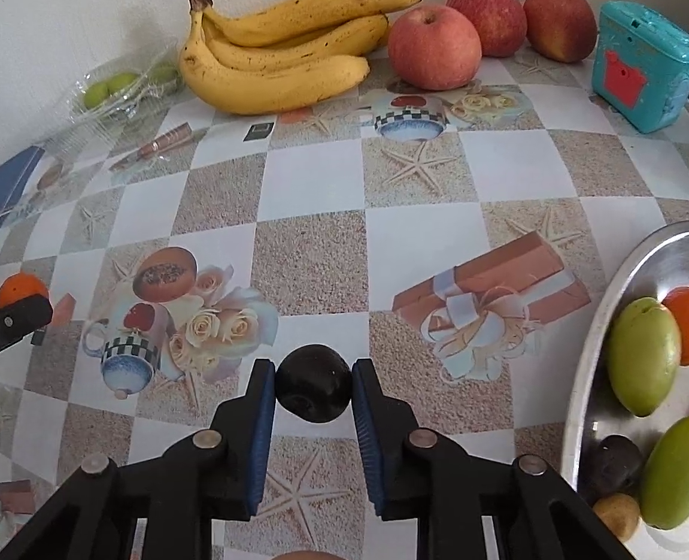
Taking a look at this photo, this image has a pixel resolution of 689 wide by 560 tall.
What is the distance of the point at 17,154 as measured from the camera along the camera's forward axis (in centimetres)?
43.0

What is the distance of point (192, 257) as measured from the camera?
0.22 metres

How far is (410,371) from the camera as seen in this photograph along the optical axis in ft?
0.54

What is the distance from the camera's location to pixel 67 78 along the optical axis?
0.34 meters

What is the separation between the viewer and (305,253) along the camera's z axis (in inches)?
8.05

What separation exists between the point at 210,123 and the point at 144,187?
0.08m

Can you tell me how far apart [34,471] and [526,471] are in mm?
292

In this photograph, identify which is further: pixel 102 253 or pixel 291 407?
pixel 102 253

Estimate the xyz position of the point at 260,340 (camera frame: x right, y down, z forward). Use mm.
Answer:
(-43, 32, 186)

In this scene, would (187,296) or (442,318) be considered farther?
(187,296)

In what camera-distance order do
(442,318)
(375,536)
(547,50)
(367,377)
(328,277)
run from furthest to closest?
(547,50) → (328,277) → (442,318) → (375,536) → (367,377)

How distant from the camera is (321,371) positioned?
11.3 centimetres

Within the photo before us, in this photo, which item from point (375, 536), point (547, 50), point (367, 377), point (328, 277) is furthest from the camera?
point (547, 50)

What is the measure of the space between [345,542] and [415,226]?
0.536 ft

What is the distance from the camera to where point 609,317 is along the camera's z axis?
0.12 m

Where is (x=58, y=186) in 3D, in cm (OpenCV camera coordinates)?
(-32.2, -10.7, 31.3)

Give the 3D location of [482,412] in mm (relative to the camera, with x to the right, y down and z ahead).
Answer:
(63, 59, 150)

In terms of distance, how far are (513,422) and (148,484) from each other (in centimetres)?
14.6

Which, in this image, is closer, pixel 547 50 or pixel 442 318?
pixel 442 318

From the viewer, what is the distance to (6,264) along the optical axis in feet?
0.88

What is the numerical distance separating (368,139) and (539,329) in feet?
0.53

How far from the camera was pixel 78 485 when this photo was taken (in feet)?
0.17

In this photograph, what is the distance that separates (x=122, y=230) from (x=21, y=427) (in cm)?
18.2
